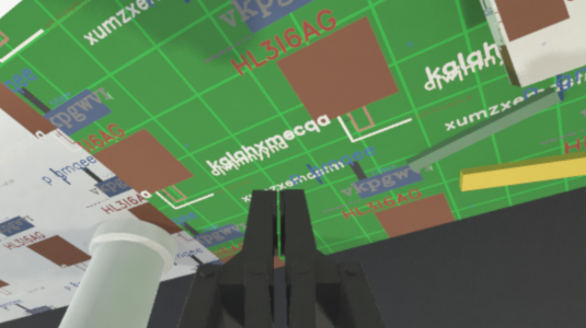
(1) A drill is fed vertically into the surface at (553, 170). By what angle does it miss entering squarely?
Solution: 0 deg
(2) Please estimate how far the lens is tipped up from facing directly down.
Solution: 45 deg
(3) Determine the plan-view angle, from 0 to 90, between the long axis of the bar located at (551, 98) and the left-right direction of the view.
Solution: 40 deg
